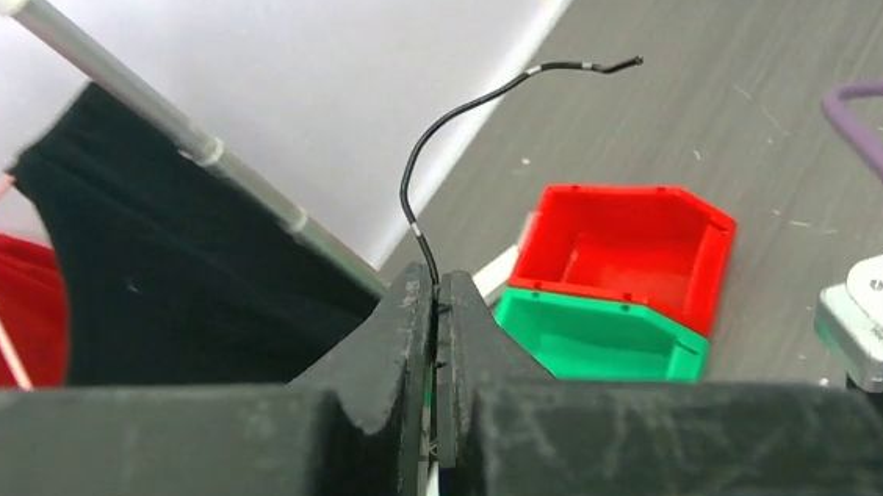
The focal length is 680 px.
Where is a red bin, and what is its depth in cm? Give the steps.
Location: (625, 243)
Opposite edges: (533, 220), (723, 271)
Apparent size = sqrt((723 - 533)^2 + (271 - 220)^2) = 197 px
Actual size ≈ 18.4 cm
Depth = focal length * actual size / apparent size = 680 * 18.4 / 197 = 63.5 cm
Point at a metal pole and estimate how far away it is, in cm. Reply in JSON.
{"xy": [39, 16], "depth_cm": 38.4}
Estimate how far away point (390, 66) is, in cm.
84.0
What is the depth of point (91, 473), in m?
0.032
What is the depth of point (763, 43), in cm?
76.1
